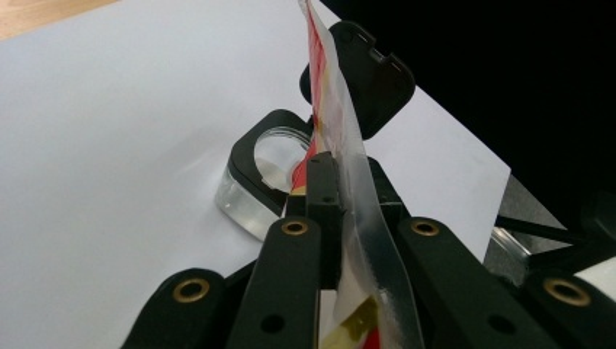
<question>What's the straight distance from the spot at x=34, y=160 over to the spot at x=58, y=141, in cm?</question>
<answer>about 2.2 cm</answer>
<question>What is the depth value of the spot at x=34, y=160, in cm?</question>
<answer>about 24.1 cm</answer>
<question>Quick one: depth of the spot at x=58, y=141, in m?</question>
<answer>about 0.253 m</answer>
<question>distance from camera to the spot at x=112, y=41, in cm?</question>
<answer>about 31.1 cm</answer>
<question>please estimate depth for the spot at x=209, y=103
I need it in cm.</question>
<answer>about 32.3 cm</answer>
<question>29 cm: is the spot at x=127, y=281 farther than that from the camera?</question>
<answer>no</answer>
